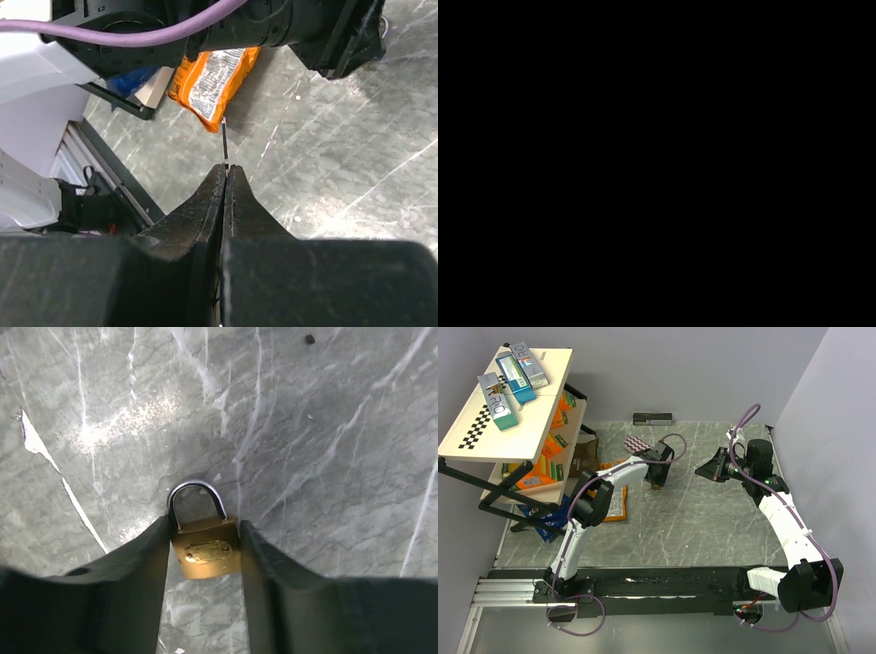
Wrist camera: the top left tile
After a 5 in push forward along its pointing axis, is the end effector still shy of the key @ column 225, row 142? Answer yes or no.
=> Yes.
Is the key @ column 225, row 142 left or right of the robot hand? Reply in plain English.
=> For alignment with the key @ column 225, row 142, the direction of travel is left.
